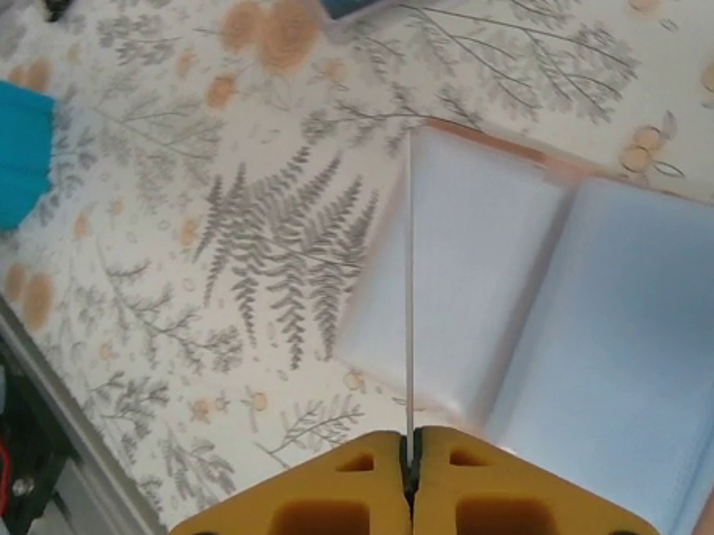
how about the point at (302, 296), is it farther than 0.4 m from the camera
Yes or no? No
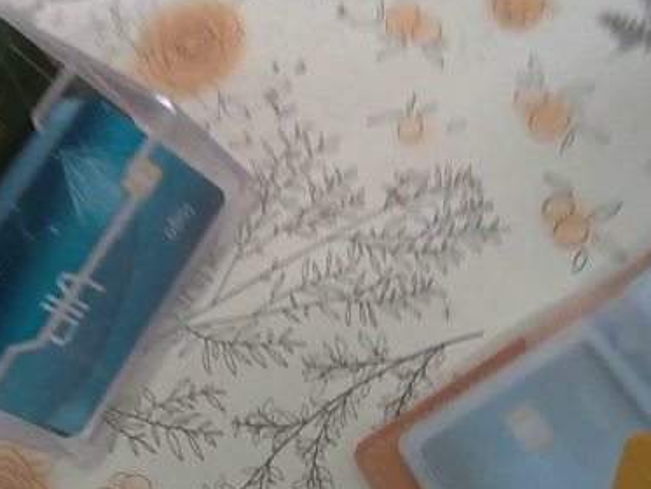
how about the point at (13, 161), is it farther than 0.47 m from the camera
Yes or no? No
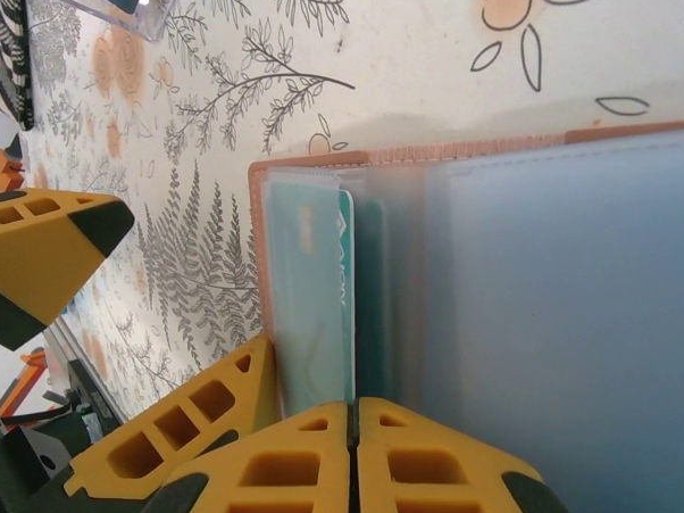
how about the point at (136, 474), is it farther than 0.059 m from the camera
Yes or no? Yes
